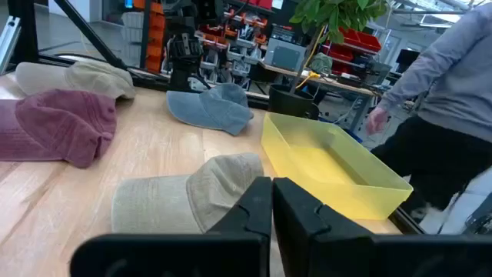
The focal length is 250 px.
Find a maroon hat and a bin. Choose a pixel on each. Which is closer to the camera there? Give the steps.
Maroon hat: at (58, 123), depth: about 32.9 cm
Bin: at (317, 156), depth: about 56.0 cm
Comparison: 32.9 < 56.0
Closer to the camera: maroon hat
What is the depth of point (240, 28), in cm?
230.4
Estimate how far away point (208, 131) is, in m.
0.539
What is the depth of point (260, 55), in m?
2.402
